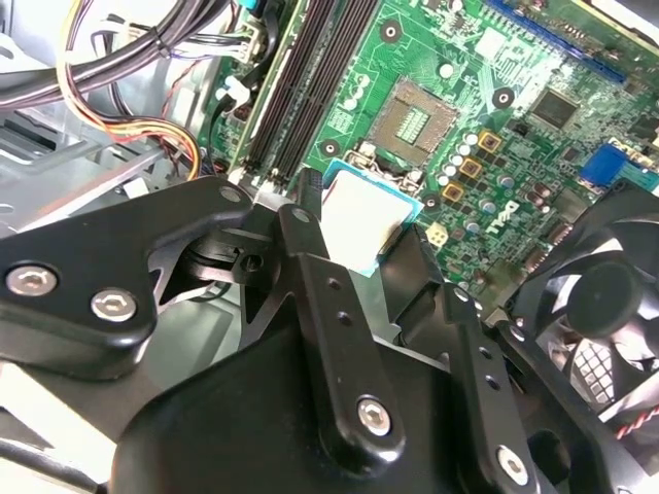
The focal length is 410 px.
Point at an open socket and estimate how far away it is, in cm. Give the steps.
Location: (413, 125)
Edge pixels: (394, 154), (431, 94)
Size in pixels = √((431 - 394)² + (154 - 94)²) = 70 px
Real size ≈ 4.1 cm
Depth = focal length · real size / size in pixels = 410 · 4.1 / 70 = 24.0 cm
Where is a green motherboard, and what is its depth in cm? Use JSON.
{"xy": [536, 196], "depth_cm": 25.8}
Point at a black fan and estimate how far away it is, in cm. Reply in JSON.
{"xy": [608, 309], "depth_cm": 17.1}
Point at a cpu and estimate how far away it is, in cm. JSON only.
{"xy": [362, 214], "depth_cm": 15.4}
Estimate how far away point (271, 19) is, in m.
0.203
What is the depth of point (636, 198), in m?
0.186
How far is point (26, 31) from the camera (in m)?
0.250
